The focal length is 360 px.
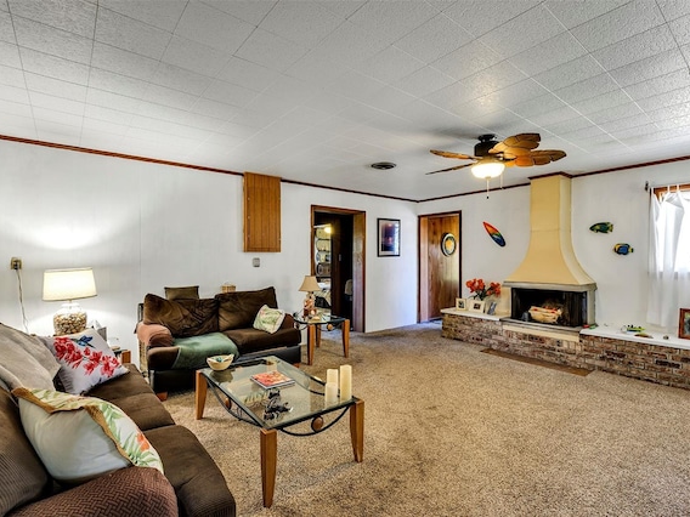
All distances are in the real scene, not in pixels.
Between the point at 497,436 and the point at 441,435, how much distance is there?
1.34 ft

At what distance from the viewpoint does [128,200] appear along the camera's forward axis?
407cm

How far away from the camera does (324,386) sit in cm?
249

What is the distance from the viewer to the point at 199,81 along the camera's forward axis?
234cm

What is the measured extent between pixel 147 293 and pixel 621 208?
5.91 m

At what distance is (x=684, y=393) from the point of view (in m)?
3.49

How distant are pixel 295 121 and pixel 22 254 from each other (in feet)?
9.73

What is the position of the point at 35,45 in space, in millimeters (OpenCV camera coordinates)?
(-1684, -1161, 1945)

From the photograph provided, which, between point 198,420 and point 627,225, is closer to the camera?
point 198,420

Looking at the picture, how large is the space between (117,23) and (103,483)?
6.58 feet

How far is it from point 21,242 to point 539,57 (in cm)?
459

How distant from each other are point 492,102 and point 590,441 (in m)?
2.56

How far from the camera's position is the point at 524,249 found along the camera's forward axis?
5446mm

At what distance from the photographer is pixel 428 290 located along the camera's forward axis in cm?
725

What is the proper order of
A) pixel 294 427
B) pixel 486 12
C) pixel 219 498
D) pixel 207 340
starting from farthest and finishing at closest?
pixel 207 340
pixel 294 427
pixel 486 12
pixel 219 498

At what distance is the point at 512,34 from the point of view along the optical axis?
6.04ft

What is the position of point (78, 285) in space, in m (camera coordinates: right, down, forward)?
(-2.46, 0.25, 3.29)

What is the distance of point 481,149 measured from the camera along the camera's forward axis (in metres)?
3.29

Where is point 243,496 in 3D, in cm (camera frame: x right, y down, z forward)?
(-56, 131, 197)

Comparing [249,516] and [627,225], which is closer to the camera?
[249,516]

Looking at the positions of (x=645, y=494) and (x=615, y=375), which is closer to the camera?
(x=645, y=494)

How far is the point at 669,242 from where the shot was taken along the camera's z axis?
411cm

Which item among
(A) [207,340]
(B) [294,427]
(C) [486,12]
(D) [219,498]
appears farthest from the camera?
(A) [207,340]
